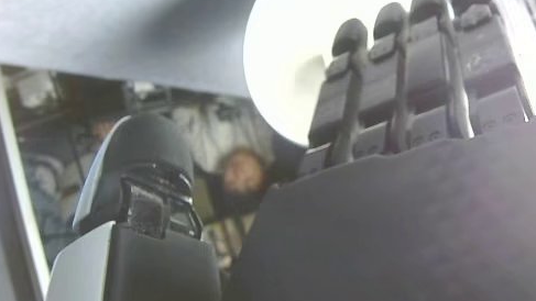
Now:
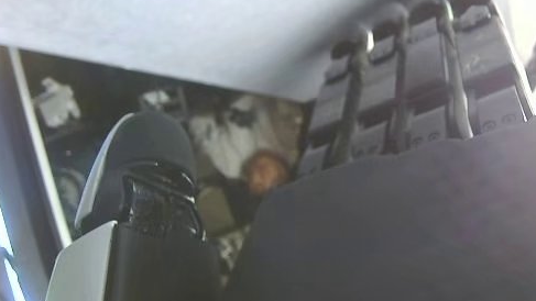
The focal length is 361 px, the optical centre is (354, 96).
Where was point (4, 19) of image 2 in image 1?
out of view
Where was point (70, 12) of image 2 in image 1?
[44, 28]
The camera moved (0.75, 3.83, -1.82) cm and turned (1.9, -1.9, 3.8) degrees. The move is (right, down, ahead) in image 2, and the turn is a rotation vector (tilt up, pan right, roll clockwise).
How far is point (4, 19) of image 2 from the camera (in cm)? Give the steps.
Match in image 1: out of view, so can't triangulate
Depth by eye ≈ 24.3 cm
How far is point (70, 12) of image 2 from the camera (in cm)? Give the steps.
Match in image 1: (44, 28)
Lens distortion: small
Without the rotation = (44, 28) rotated by (-1.9, 1.9, -3.8) degrees = (62, 62)
Disparity in y = 62 - 12 = 50 px
Pixels from centre = 62 - 96 = -34 px
Depth = (focal length · move down - pixels from centre · move ahead) / disparity = (361 · 3.83 - (-34) · (-1.82)) / 50 = (1382.63 - 61.88) / 50 = 1320.75 / 50 = 26.4 cm
